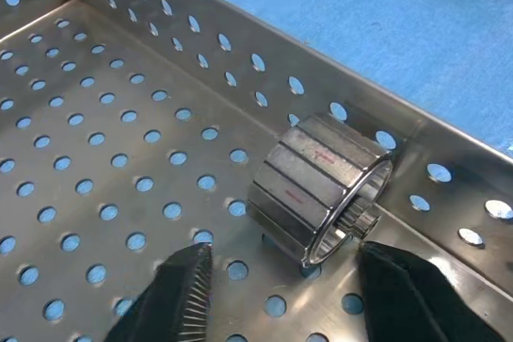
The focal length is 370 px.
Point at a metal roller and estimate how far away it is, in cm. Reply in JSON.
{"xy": [317, 184], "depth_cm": 8.4}
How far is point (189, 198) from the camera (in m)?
0.119
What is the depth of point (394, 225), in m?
0.108
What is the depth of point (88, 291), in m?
0.106
